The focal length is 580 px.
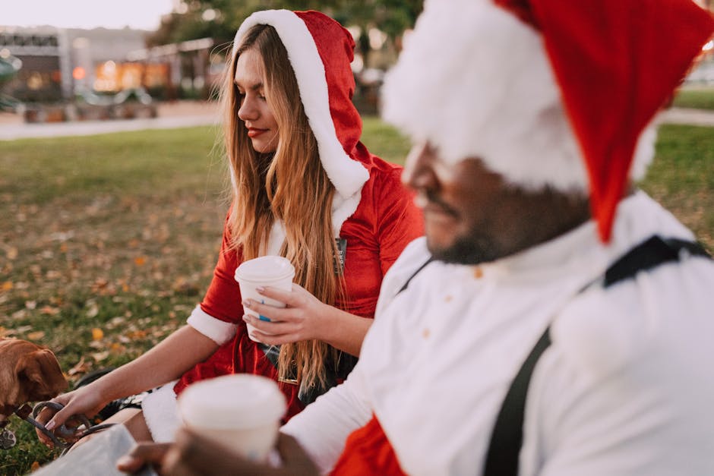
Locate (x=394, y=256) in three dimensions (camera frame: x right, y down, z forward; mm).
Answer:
(152, 77, 2322)

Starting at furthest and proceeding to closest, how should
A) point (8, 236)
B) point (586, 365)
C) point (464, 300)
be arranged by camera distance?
point (8, 236) → point (464, 300) → point (586, 365)

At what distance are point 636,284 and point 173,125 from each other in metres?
24.7

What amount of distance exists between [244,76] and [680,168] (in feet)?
37.4

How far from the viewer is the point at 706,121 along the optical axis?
1816 cm

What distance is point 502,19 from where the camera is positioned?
106 cm

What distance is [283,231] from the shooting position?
8.07 ft

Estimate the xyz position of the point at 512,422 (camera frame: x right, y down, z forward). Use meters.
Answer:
(0.31, 0.36, 1.13)

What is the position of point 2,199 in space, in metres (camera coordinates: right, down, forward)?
(-6.11, -0.67, 9.93)

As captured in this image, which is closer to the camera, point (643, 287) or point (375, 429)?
point (643, 287)

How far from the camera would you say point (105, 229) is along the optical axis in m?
8.33

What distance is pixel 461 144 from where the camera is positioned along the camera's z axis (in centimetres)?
113

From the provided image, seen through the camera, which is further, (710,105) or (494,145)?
(710,105)

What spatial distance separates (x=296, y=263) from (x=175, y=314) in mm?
3425

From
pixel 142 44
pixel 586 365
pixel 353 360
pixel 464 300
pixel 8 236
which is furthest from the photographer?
pixel 142 44

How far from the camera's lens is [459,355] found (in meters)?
1.24

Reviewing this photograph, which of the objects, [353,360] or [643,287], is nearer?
[643,287]

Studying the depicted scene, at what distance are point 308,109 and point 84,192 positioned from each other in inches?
377

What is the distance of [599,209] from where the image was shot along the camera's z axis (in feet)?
3.21

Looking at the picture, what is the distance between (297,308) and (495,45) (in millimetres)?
1161

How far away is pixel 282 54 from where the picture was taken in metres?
2.45

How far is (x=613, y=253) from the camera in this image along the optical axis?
1114mm

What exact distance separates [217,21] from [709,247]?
46.7 meters
